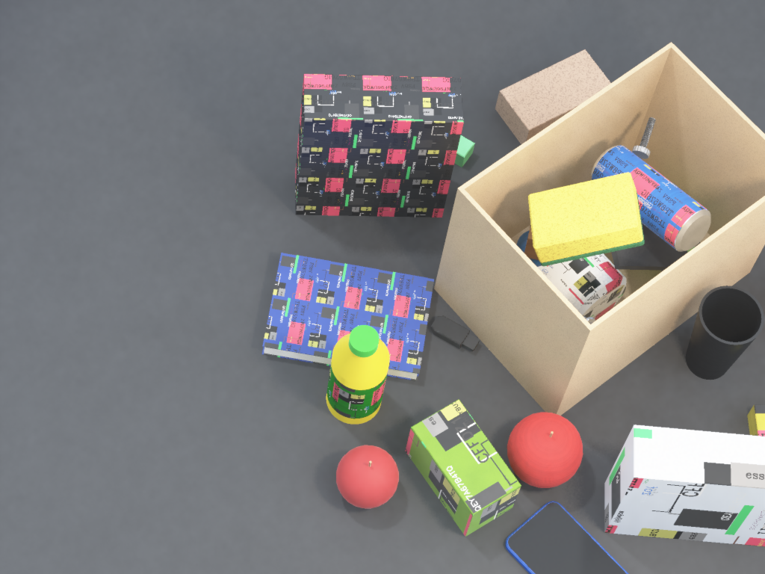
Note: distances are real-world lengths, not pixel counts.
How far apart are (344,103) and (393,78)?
61mm

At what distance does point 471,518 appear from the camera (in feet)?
6.477

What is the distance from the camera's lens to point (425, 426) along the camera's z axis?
2.002m

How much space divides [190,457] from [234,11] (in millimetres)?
569

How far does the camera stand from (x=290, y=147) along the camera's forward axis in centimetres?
221.9

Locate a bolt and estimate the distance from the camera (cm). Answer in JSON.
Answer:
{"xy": [646, 137], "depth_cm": 210.2}

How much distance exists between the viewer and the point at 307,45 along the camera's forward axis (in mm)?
2286

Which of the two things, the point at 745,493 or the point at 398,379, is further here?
the point at 398,379

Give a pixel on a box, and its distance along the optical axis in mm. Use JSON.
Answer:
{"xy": [549, 95], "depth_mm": 2235}

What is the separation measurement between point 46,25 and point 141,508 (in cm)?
61.1

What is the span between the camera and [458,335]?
6.931ft

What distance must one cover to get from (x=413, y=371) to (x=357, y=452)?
5.17 inches

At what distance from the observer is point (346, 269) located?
6.989 feet

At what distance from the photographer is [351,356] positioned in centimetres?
196.3

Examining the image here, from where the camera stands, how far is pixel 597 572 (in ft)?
6.579

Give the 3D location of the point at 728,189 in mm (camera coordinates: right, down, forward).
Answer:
(378, -107, 2125)

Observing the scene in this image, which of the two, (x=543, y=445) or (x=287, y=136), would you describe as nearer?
(x=543, y=445)

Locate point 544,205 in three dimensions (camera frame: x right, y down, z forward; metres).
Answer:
(0.166, -0.083, 1.994)
